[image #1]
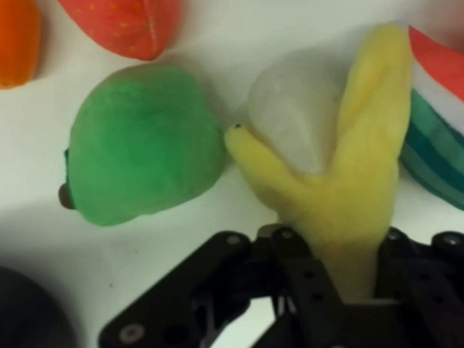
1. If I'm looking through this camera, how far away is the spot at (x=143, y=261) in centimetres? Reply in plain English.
20.6cm.
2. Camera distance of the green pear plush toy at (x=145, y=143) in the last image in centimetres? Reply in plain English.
13.4cm from the camera.
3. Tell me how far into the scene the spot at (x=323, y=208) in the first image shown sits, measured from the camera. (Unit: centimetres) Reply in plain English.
Estimated at 13.5cm.
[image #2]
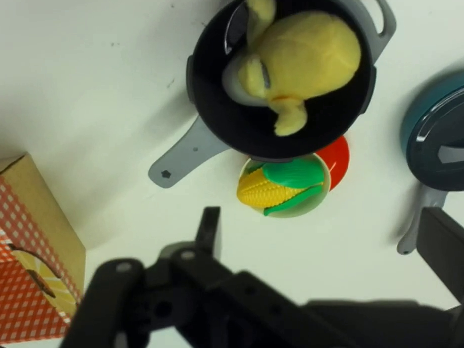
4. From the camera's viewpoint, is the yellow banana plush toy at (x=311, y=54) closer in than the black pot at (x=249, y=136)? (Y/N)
Y
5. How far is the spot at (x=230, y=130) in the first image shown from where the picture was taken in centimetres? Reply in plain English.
Close to 15.9cm.
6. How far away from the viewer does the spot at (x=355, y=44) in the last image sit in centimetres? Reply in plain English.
Depth: 20.3cm.
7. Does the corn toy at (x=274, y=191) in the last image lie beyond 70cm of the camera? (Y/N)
N
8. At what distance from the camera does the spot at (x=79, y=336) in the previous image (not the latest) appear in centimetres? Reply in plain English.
About 21.8cm from the camera.
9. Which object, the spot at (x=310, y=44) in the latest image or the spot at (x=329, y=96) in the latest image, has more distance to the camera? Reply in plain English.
The spot at (x=329, y=96) in the latest image sits farther back.
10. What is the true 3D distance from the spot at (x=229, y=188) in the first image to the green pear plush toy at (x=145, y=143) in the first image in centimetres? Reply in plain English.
6.8cm
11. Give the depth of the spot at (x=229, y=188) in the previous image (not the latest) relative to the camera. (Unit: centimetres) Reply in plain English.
19.3cm or so.
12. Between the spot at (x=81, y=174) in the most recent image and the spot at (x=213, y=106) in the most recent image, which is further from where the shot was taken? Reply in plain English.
Probably the spot at (x=81, y=174) in the most recent image.
